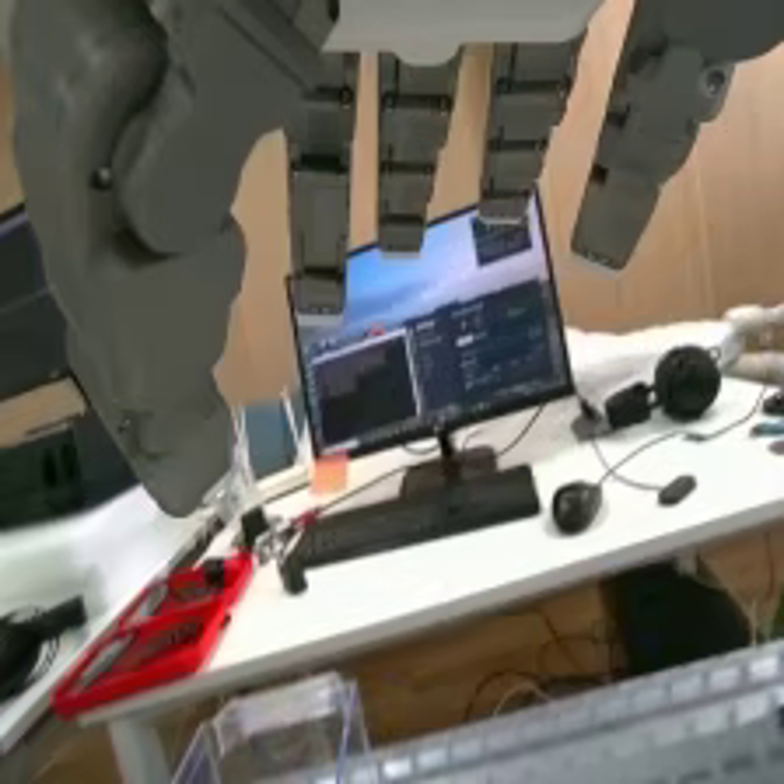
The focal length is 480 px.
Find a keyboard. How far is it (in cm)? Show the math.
Pixel: (495, 498)
Endpoints: (294, 549), (532, 490)
Size in the image = √((532 − 294)² + (549 − 490)²) = 245 px
True size ≈ 42.4 cm
Depth = focal length × true size / size in the image = 480 × 42.4 / 245 = 83.1 cm
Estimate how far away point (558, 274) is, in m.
2.361
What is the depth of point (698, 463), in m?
0.726
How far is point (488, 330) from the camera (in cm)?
94.6
